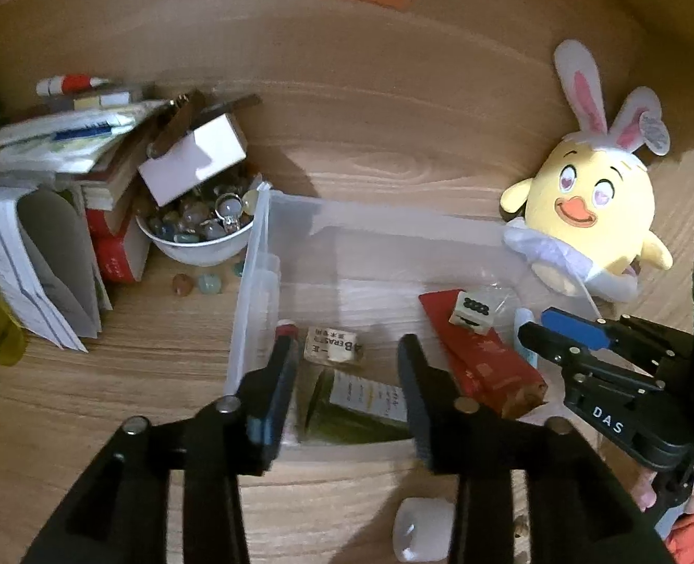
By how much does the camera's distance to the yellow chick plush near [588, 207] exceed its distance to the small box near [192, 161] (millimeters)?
56 mm.
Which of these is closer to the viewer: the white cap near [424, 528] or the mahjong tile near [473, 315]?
The white cap.
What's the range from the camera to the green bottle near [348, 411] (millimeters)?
151 mm.
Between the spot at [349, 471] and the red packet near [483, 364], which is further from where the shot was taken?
The red packet near [483, 364].
